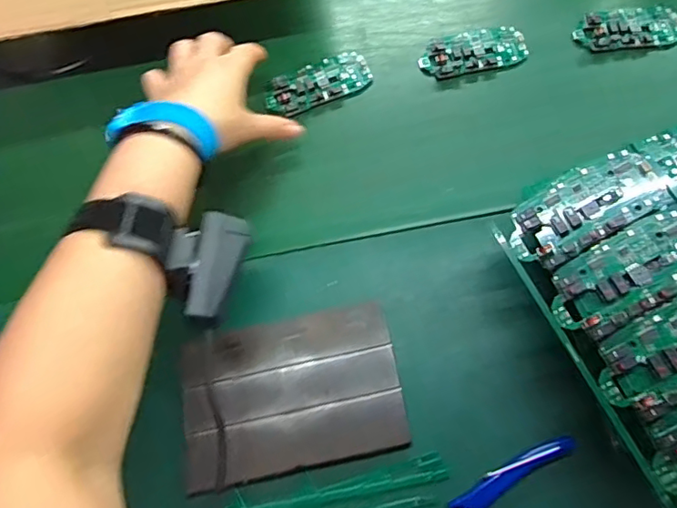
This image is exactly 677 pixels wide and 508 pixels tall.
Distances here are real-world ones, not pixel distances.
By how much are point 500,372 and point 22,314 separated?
0.290 meters

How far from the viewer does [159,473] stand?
38.0cm

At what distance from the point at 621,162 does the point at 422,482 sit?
24.2 cm

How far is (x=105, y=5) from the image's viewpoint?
0.464 m

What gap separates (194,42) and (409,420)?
0.337 m

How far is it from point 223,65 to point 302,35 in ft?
0.429

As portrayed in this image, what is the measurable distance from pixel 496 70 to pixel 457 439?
31.8 cm

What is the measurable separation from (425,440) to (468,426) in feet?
0.098

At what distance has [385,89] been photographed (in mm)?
480

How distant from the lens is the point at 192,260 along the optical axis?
0.341 meters

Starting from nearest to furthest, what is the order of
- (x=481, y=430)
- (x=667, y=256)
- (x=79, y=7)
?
1. (x=667, y=256)
2. (x=481, y=430)
3. (x=79, y=7)

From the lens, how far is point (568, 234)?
0.330 metres

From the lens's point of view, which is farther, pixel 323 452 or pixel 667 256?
pixel 323 452

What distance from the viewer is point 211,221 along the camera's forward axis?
1.152 feet

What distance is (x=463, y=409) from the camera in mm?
370

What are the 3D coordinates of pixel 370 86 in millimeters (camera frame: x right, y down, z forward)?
(30, -153, 481)

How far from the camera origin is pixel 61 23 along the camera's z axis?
1.526 ft

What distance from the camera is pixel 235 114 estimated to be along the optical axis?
40.7 centimetres

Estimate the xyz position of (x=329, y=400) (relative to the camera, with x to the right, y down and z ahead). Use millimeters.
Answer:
(-5, 98, 380)

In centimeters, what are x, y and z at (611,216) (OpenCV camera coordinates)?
(16.9, -2.4, 32.2)

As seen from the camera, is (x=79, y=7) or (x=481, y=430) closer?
(x=481, y=430)

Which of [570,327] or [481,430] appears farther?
[481,430]

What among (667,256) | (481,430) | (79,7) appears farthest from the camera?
(79,7)
